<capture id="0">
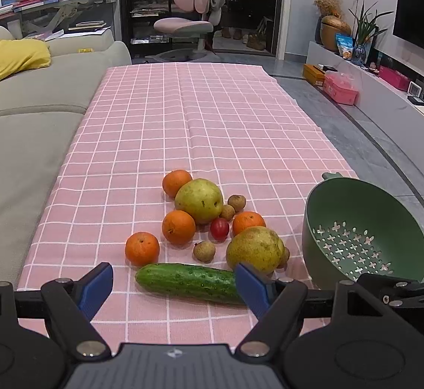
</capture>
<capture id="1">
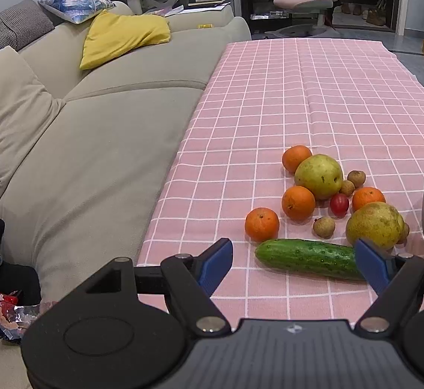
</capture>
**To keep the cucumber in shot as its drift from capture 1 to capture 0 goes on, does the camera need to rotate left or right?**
Left

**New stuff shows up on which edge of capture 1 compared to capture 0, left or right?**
Left

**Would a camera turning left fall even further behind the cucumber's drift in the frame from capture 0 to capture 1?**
Yes

